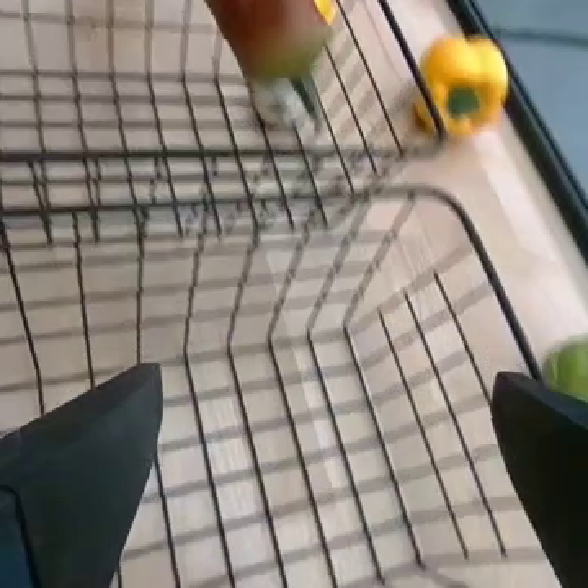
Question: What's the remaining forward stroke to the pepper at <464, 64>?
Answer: 15.6 in

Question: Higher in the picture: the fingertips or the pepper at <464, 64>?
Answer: the pepper at <464, 64>

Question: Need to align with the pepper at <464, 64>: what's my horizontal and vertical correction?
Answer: right by 5.6 in, up by 3.3 in

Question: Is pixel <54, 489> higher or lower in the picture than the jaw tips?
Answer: lower

